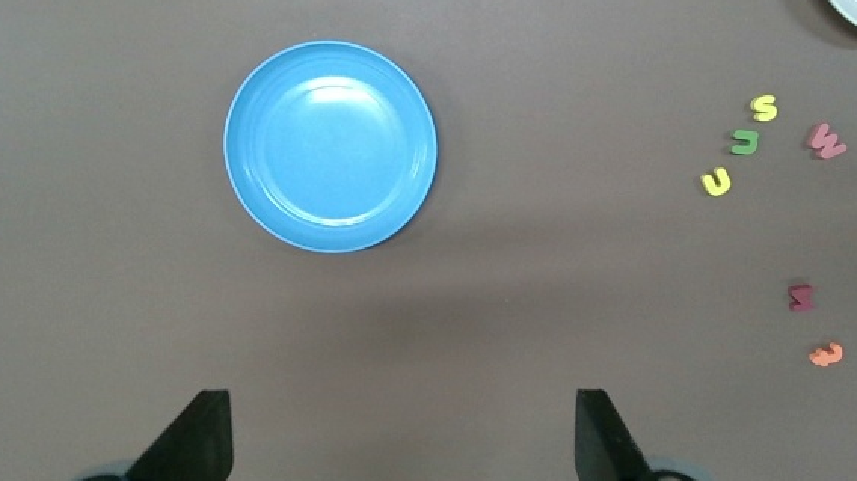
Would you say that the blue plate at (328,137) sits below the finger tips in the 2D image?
No.

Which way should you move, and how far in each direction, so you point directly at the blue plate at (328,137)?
Left: 9.9 cm, then up: 6.9 cm.

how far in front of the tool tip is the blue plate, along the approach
40.3 cm.

